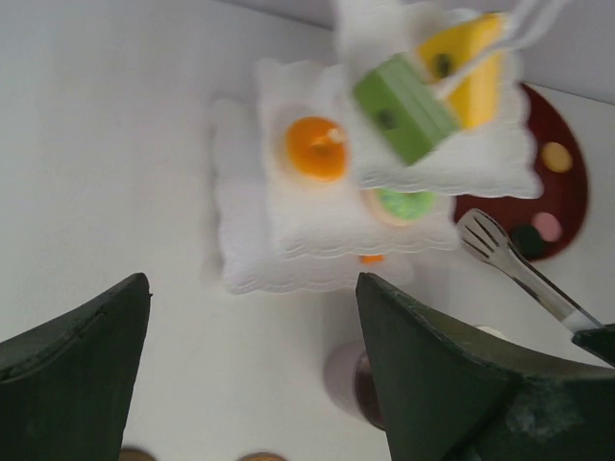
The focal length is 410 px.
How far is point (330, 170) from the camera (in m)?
0.37
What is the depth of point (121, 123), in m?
0.50
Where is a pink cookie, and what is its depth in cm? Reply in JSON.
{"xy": [545, 223], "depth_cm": 61.3}
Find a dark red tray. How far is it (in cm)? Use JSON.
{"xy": [562, 201], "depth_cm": 63.8}
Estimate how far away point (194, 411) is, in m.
0.45
